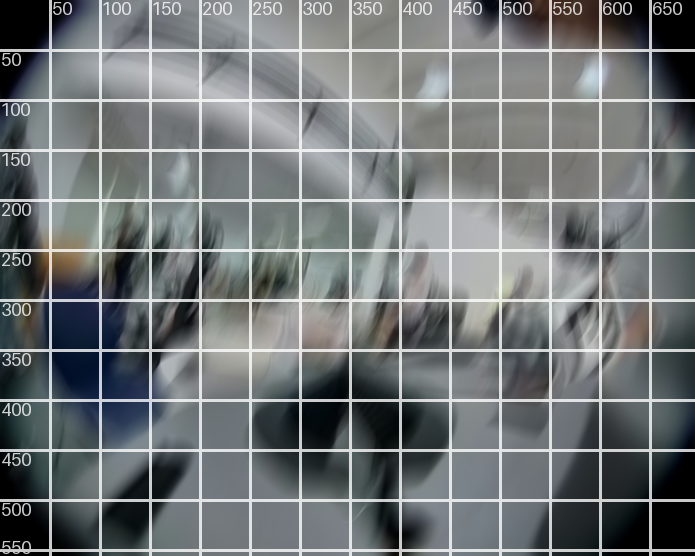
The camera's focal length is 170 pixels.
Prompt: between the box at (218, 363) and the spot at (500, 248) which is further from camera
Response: the spot at (500, 248)

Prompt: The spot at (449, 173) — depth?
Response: about 5.14 meters

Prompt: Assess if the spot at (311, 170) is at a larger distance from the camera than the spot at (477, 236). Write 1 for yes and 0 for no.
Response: 0

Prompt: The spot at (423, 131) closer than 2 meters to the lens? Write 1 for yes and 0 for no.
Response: 0

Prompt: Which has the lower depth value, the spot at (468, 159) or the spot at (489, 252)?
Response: the spot at (489, 252)

